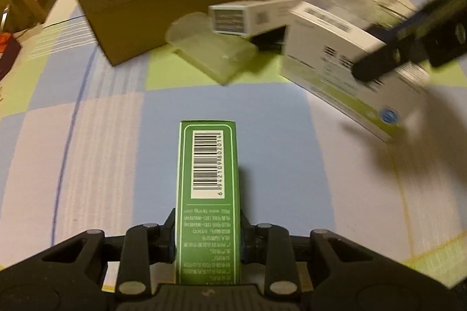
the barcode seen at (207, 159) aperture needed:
1.5 cm
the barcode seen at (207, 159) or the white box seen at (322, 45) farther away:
The white box
